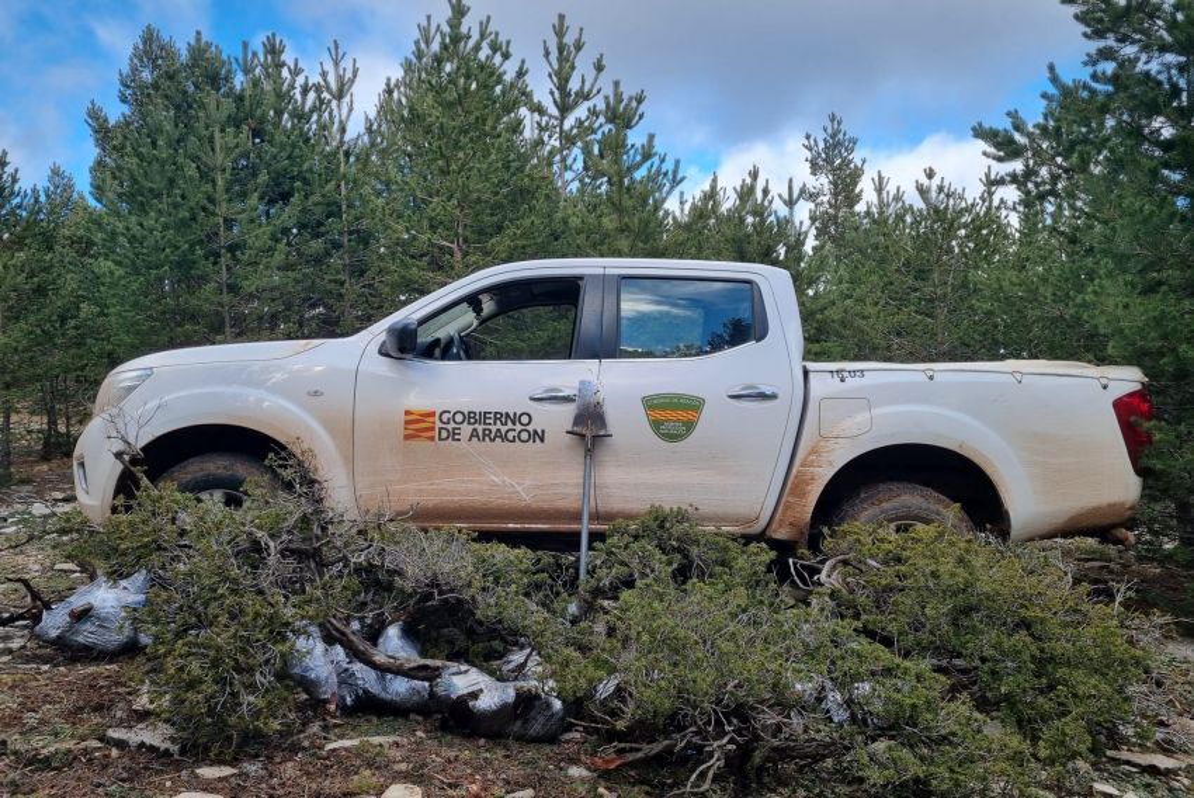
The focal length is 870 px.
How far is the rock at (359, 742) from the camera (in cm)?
292.5
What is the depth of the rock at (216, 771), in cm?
266.2
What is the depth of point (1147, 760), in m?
3.211
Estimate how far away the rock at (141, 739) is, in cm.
279.5
